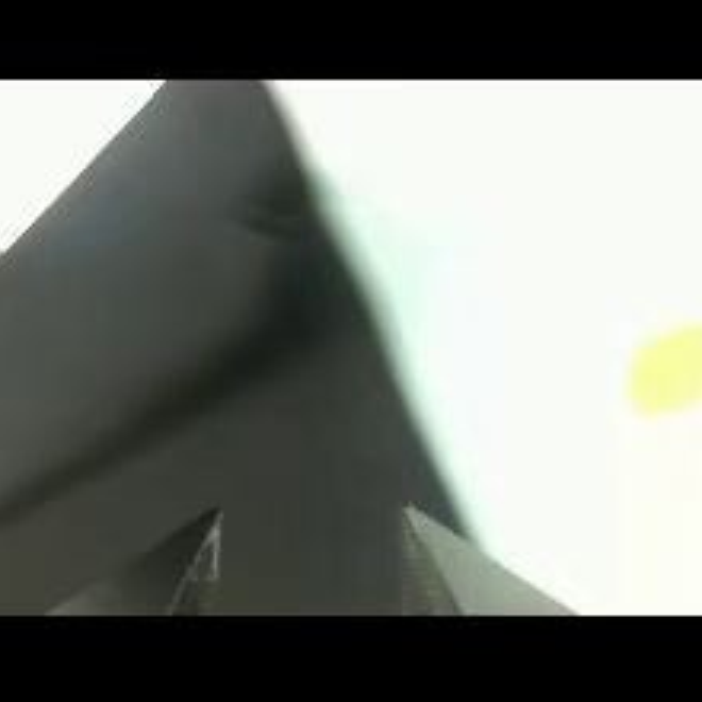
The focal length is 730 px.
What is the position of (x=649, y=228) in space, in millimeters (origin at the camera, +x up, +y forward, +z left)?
(39, 243, -95)

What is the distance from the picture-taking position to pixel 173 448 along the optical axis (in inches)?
14.68

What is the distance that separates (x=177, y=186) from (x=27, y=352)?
0.502 feet

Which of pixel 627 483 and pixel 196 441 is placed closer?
pixel 627 483

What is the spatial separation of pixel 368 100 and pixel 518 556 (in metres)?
0.186

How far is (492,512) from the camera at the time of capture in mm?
290

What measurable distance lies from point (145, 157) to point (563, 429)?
0.223 meters

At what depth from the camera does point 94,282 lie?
37.6cm

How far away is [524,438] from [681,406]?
54mm

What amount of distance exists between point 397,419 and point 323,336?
47 mm

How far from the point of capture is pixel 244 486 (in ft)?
1.163

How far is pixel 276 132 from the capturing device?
30.6 centimetres

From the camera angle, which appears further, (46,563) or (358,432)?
(46,563)

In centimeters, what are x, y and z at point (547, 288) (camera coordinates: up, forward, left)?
(2.2, 26.3, -6.8)

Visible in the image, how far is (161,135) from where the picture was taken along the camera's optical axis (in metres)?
0.336

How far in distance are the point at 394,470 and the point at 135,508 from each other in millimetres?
169

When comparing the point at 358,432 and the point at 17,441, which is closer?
the point at 358,432

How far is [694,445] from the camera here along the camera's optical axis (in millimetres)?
249

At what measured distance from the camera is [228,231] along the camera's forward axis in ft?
1.074

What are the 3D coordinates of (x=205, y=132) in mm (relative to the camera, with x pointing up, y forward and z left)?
(96, 323, 64)

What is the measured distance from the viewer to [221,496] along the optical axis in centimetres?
36.3
